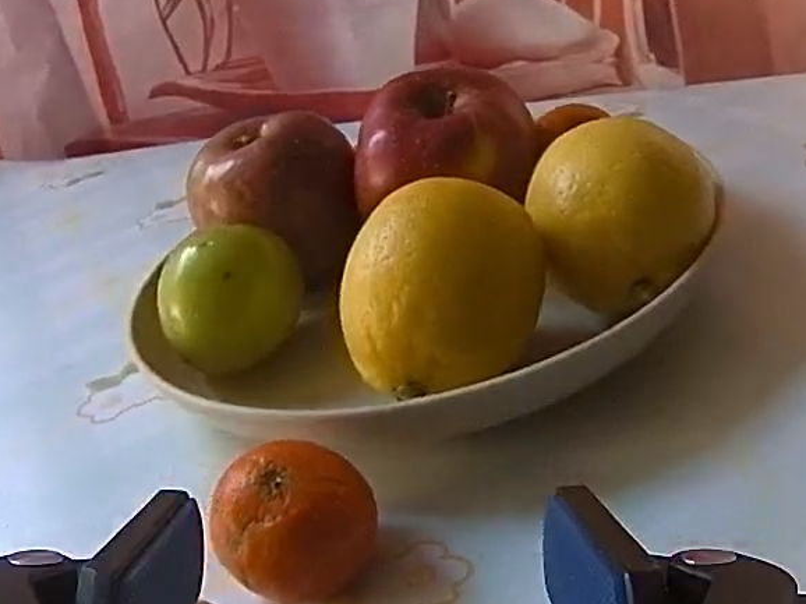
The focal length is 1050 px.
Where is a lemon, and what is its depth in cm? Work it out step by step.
Pixel: (439, 293)
Opposite edges: (442, 177), (442, 391)
Size in pixels = 391 − 177 = 214 px
True size ≈ 5.6 cm
Distance = focal length × true size ÷ size in pixels = 1050 × 5.6 ÷ 214 = 27.5 cm
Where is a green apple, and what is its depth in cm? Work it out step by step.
Pixel: (230, 288)
Opposite edges: (158, 316), (302, 280)
Size in pixels = √((302 − 158)² + (316 − 280)²) = 148 px
True size ≈ 4.6 cm
Distance = focal length × true size ÷ size in pixels = 1050 × 4.6 ÷ 148 = 32.6 cm
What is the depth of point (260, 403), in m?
0.310
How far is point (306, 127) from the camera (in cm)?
35.8
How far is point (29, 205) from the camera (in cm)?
57.7
